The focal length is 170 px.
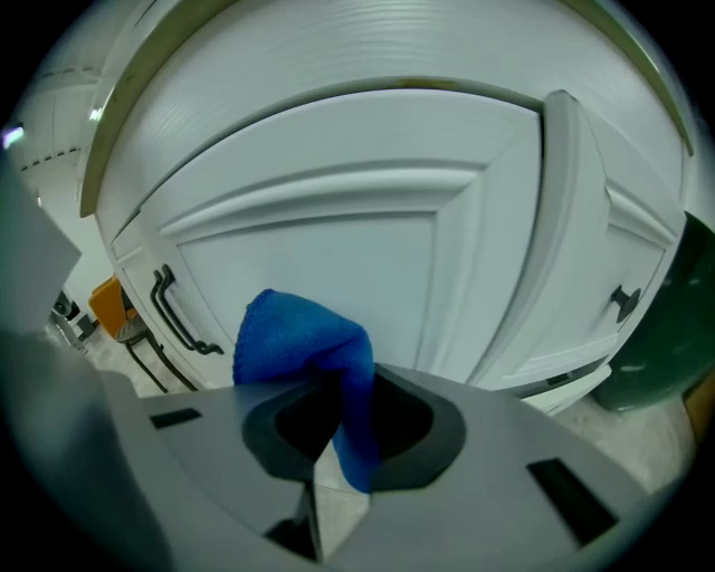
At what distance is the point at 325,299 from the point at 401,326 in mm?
61

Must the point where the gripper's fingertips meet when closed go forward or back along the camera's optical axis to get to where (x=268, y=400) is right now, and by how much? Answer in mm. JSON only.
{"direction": "back", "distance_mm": 54}

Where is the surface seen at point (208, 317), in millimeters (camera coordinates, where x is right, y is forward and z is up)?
(-177, 158, -42)

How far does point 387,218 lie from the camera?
0.082m

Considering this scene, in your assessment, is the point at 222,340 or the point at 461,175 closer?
the point at 461,175

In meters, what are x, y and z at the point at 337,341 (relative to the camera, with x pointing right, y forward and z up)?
(-0.011, 0.090, -0.033)

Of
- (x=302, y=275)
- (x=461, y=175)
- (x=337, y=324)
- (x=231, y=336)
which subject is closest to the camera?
(x=461, y=175)

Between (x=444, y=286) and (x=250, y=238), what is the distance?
0.130 m

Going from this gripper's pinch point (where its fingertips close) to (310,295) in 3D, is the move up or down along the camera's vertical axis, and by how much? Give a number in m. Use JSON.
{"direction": "up", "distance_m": 0.043}

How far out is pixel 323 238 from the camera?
0.094m

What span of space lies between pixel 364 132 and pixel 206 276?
0.172 meters

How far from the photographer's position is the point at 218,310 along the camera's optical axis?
0.498 feet

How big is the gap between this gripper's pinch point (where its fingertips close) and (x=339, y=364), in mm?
21

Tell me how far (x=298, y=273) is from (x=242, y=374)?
0.069 m

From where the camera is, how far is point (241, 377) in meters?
0.066

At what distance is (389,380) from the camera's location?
0.252 feet

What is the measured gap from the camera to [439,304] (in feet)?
0.352

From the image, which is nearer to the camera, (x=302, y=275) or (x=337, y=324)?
(x=337, y=324)

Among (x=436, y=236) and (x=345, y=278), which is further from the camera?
(x=345, y=278)

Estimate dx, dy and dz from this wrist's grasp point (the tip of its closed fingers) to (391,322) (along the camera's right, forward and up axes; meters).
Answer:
(0.032, 0.017, 0.023)

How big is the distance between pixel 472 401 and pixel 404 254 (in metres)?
0.077

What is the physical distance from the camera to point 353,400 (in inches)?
3.43

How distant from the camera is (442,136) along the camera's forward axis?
5.6 centimetres

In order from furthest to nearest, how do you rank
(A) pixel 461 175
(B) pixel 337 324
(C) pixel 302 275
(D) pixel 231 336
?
1. (D) pixel 231 336
2. (C) pixel 302 275
3. (B) pixel 337 324
4. (A) pixel 461 175

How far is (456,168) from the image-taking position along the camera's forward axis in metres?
0.062

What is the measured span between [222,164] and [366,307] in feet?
0.436

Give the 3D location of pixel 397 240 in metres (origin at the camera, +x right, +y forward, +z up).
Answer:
(0.021, 0.088, 0.023)
